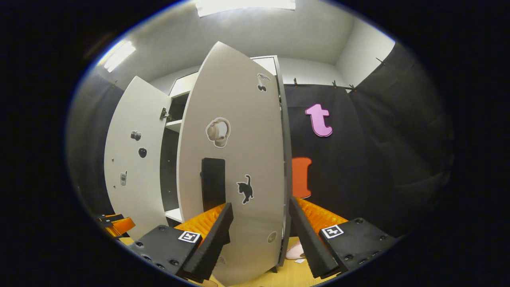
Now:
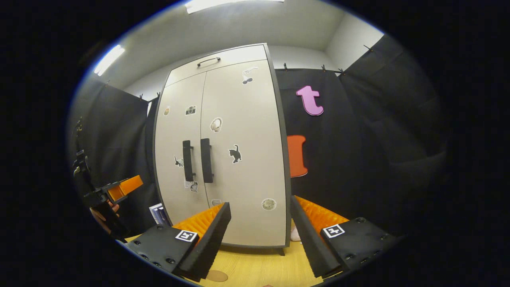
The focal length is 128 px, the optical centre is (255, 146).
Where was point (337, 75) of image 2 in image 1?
[347, 91]
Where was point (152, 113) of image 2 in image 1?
hidden
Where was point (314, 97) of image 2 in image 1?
[324, 116]
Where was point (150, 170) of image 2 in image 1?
hidden
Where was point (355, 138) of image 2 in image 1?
[362, 161]
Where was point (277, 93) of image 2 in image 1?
[284, 115]
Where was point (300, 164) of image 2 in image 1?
[304, 186]
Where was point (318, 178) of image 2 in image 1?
[321, 202]
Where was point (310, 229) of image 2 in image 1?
on the gripper
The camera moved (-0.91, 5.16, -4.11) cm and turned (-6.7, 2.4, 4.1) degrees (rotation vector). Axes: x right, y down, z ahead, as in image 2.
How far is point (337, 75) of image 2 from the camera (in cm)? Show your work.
In image 1: (347, 91)
Lens distortion: too large to triangulate
Estimated depth ~ 84.3 cm
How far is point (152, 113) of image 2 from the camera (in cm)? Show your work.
In image 1: hidden, so can't triangulate
Estimated depth ~ 92.5 cm
